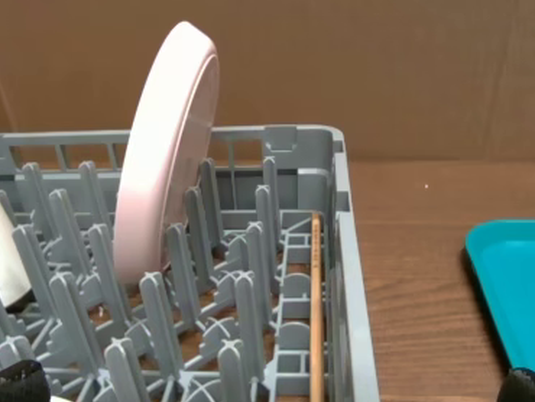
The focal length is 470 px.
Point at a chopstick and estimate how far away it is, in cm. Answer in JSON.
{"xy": [315, 336], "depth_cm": 30.0}
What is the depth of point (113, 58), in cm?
60.6
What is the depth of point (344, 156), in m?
0.367
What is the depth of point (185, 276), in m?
0.318
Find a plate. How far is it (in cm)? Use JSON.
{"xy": [164, 140], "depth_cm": 25.3}
